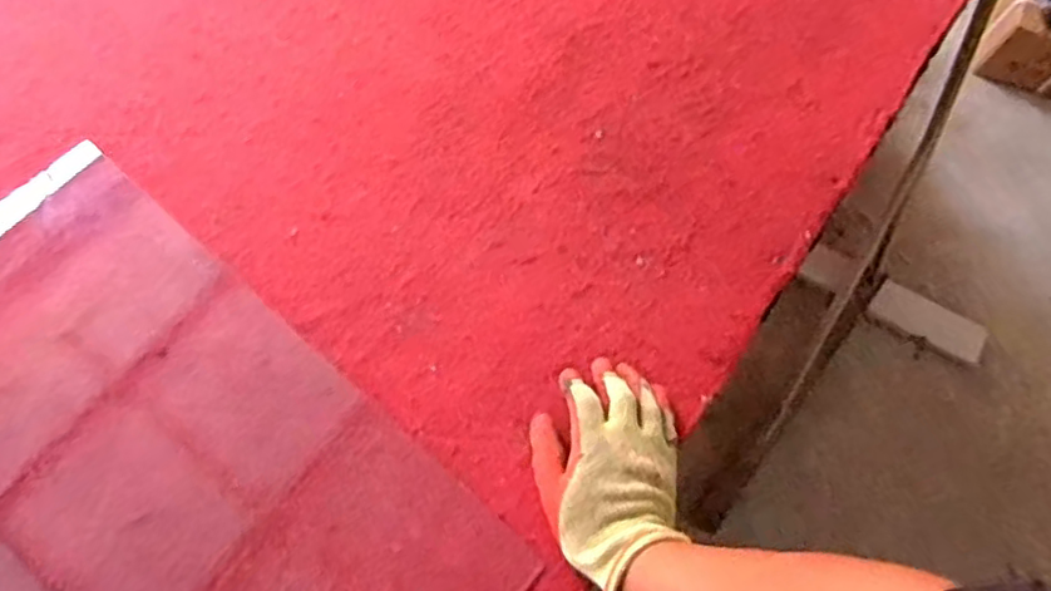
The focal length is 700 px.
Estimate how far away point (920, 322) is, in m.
1.58
